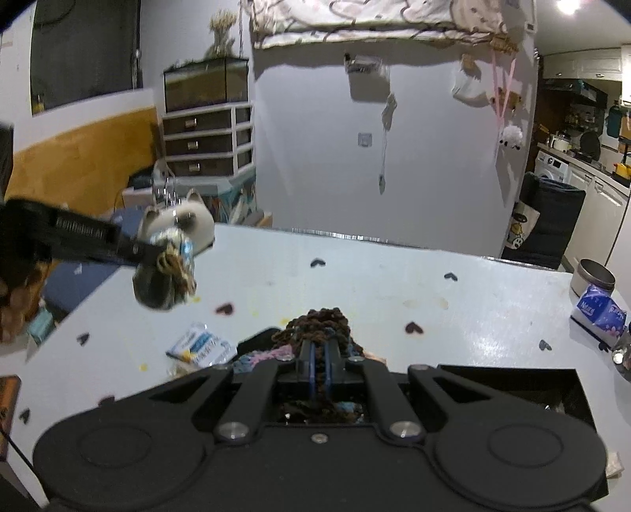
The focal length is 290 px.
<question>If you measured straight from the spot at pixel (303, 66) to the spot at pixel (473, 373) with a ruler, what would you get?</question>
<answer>115 cm</answer>
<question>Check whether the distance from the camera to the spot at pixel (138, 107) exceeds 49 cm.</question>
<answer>yes</answer>
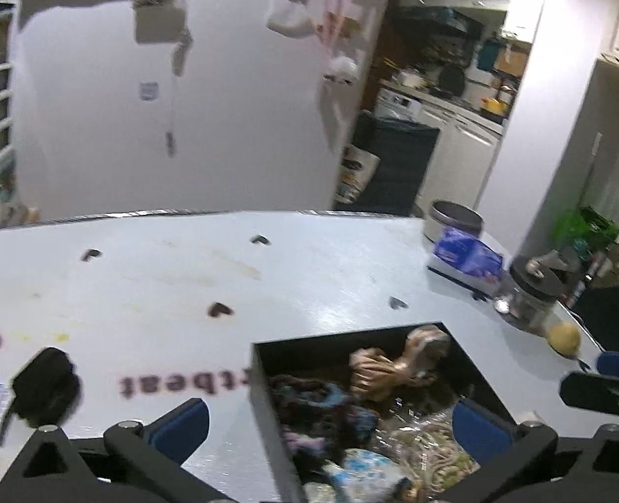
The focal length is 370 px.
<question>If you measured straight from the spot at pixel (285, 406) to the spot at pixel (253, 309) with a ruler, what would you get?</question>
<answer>18 cm</answer>
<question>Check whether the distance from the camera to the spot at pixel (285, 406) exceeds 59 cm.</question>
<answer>no</answer>
